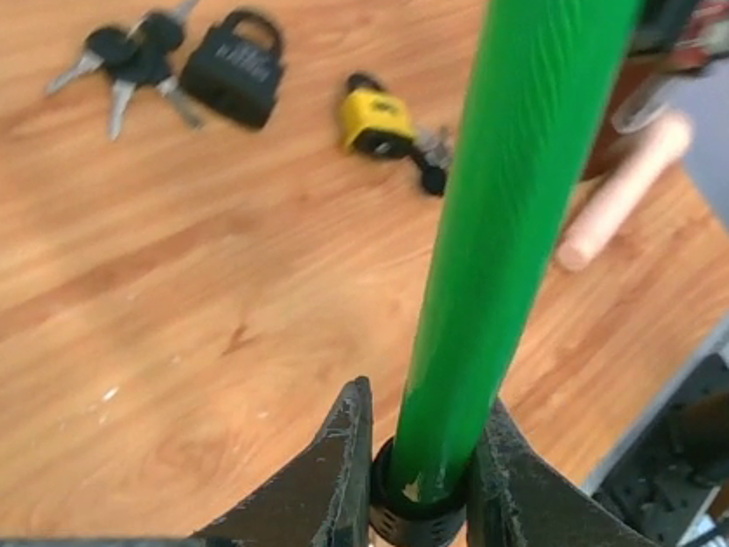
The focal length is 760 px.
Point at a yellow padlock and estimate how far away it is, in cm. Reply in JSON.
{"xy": [374, 121], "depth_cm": 49.9}
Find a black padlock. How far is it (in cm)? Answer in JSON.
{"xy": [232, 68], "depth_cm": 45.2}
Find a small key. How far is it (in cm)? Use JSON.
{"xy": [108, 47], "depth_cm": 42.7}
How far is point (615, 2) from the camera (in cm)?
6.3
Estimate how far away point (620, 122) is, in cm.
58.4
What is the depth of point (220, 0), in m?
0.503
